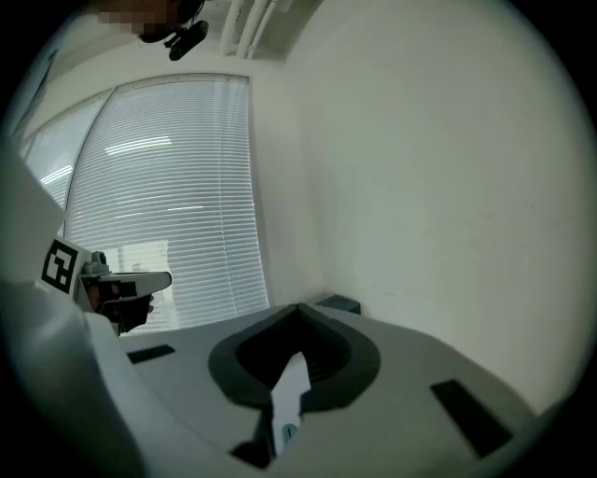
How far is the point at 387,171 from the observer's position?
0.36 m

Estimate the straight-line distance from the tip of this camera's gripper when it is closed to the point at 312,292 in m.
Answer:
0.63

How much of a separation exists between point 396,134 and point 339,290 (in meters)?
0.63

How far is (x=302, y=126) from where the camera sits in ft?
2.27

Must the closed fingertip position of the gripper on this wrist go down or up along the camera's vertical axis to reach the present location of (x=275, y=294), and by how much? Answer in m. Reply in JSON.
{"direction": "down", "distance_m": 0.206}

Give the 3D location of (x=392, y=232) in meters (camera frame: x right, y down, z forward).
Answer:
(0.276, -0.014, 0.374)

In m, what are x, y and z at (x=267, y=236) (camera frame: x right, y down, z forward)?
(-0.144, -0.004, 0.626)

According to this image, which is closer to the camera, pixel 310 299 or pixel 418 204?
pixel 418 204

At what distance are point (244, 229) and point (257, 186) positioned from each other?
8.36 inches

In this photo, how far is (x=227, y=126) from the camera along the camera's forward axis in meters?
0.61

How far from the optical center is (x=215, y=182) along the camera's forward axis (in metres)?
0.57

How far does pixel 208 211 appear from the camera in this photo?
55.3 centimetres

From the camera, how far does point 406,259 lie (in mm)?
342

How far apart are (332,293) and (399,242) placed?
41.4 centimetres

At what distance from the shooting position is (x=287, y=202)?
27.00 inches

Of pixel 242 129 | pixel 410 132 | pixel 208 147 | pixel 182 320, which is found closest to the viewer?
pixel 410 132

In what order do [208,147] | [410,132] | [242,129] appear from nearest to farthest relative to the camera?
[410,132]
[208,147]
[242,129]

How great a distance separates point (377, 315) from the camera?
435mm

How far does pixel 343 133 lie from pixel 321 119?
0.19 meters

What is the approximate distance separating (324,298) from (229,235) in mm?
562

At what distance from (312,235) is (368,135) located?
0.50m

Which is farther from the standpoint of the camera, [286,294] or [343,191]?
[286,294]

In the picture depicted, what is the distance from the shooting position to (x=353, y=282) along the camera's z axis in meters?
0.53

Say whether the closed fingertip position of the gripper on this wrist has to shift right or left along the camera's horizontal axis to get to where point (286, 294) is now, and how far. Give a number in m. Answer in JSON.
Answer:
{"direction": "left", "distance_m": 0.051}

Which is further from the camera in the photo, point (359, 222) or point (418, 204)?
point (359, 222)

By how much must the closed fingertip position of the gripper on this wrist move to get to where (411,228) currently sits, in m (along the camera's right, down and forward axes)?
(0.310, -0.078, 0.214)

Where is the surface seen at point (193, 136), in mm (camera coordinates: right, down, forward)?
(-539, -515, 527)
